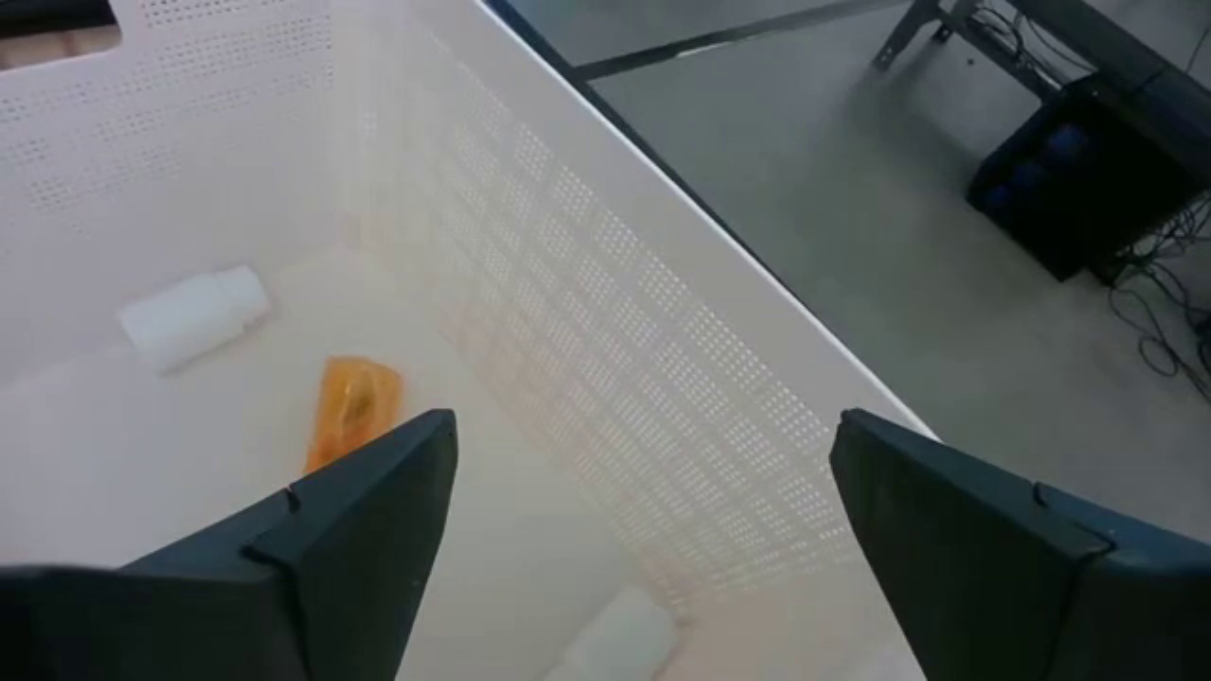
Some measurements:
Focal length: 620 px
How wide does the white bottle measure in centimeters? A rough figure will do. 4
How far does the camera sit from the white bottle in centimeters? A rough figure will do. 33
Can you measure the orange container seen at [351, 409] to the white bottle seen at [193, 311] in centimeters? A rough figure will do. 10
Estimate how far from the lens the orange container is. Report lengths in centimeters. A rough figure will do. 33
